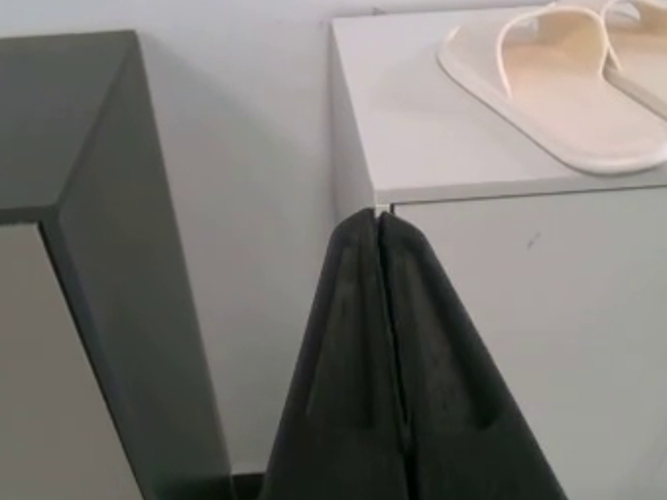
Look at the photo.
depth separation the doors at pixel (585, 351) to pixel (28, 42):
65 millimetres
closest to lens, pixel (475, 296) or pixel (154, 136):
pixel (475, 296)
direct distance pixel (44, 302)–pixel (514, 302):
225 millimetres
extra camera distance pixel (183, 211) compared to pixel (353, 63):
150 millimetres
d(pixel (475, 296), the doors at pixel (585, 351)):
86 millimetres
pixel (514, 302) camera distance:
327 millimetres
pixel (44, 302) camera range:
293 millimetres
